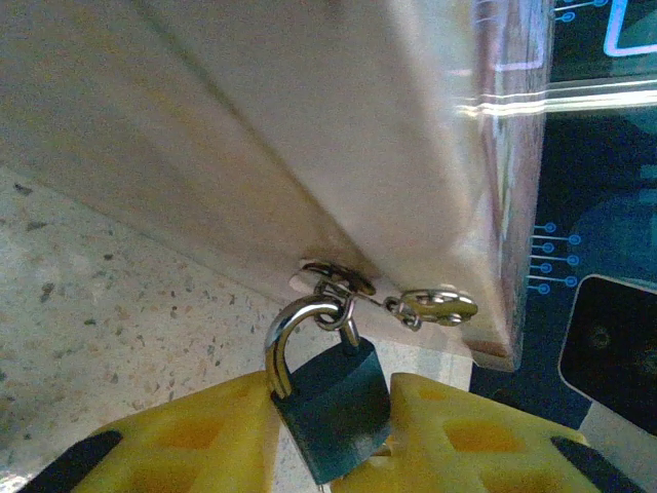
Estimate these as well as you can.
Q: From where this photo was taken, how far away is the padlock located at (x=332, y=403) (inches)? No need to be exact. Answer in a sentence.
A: The range from the camera to the padlock located at (x=332, y=403) is 3 inches.
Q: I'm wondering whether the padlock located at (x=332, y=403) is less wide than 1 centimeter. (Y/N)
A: N
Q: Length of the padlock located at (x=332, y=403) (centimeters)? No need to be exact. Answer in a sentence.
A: The actual length of the padlock located at (x=332, y=403) is close to 4 centimeters.
